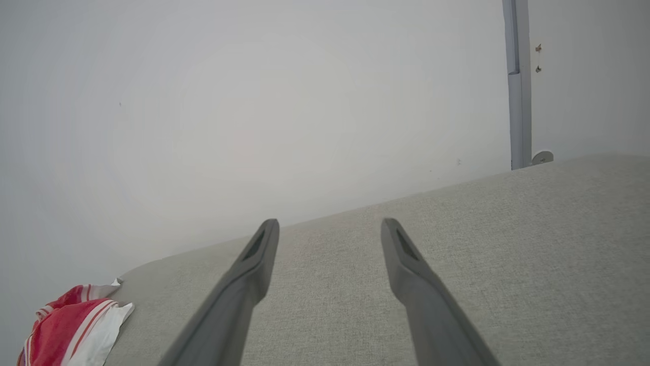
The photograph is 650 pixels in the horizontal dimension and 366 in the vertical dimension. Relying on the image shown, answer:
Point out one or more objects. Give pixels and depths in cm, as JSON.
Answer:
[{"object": "grey bar", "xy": [518, 86], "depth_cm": 45.7}, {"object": "garment", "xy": [71, 326], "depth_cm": 37.4}]

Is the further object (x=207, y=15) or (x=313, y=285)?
(x=207, y=15)

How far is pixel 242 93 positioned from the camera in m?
0.49

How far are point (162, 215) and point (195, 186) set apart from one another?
15.7 cm

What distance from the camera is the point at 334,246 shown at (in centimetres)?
35.4

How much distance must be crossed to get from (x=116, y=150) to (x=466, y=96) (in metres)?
0.78

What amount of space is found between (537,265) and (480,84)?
348 mm

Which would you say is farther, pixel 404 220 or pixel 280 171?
pixel 280 171

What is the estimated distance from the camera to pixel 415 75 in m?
0.45

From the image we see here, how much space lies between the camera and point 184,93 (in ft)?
1.66

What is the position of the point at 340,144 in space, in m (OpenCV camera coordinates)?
(0.038, -0.077, 0.521)

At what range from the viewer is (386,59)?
0.44 meters

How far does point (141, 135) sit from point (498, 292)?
0.70m

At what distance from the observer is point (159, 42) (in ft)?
1.52

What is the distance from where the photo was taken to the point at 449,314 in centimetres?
6.3

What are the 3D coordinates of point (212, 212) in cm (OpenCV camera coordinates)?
(-28.8, 8.0, 65.0)

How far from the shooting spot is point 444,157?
508 millimetres
